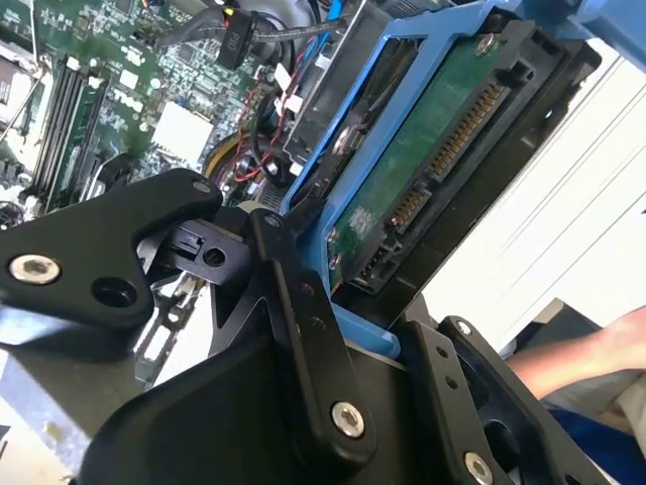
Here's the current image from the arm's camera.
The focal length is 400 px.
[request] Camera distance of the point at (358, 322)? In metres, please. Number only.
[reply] 0.106
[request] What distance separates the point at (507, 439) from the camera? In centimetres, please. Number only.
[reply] 9.5
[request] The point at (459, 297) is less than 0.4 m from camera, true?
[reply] nope
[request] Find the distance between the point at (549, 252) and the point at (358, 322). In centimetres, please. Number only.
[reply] 46.8
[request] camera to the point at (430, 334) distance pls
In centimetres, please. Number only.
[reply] 10.5
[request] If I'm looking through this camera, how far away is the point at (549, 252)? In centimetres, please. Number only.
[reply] 48.7
